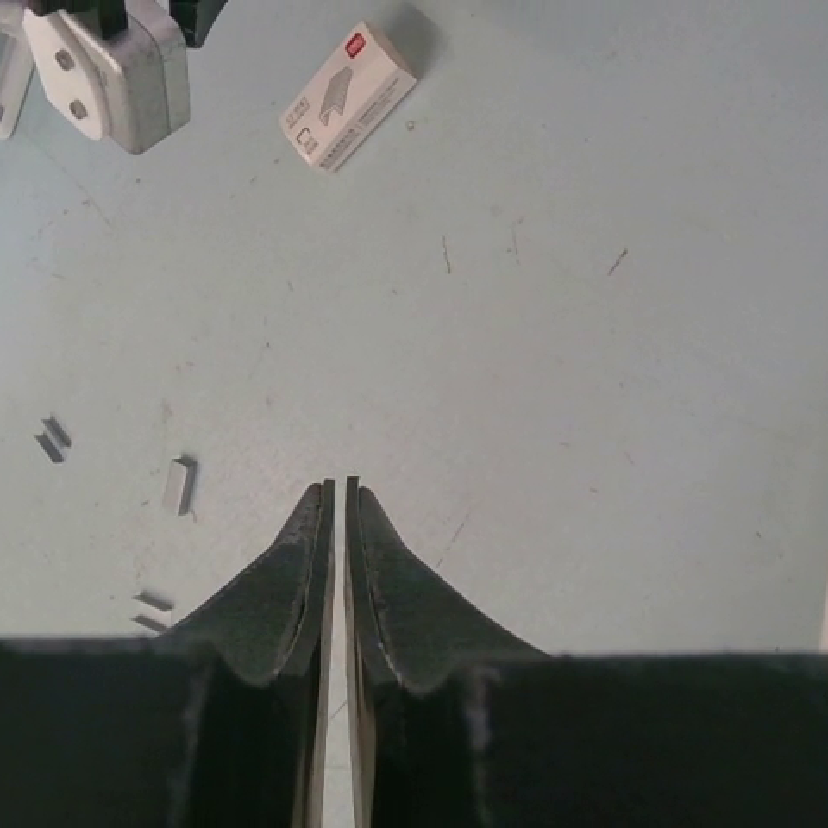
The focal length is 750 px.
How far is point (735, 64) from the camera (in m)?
0.24
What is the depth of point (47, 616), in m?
0.45
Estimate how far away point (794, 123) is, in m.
0.23
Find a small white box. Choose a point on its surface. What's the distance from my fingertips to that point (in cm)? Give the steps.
Where the fingertips would meet: at (338, 499), depth ≈ 14.9 cm
Small white box: at (363, 81), depth ≈ 29.5 cm
Ahead = object depth - fingertip depth = 29.5 - 14.9 = 14.6 cm
Right of the fingertips ≈ 0.8 cm
Down from the fingertips ≈ -14.9 cm
Distance = √(ahead² + right² + down²) = √(14.6² + 0.8² + (-14.9)²) = 20.9 cm
